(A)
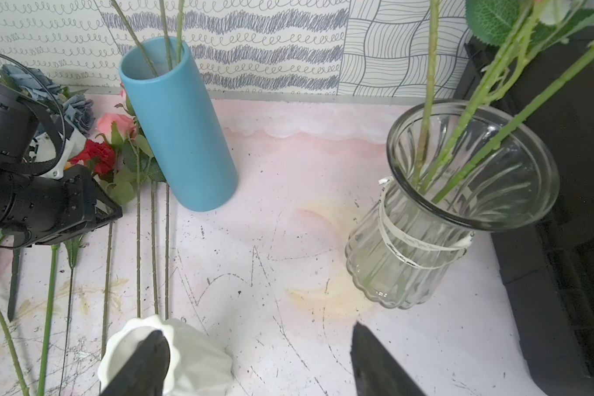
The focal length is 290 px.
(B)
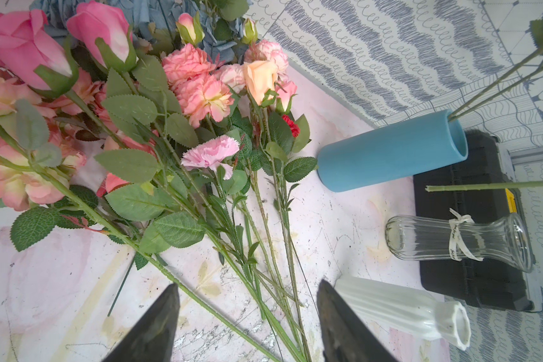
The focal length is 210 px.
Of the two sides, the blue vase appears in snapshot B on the right.
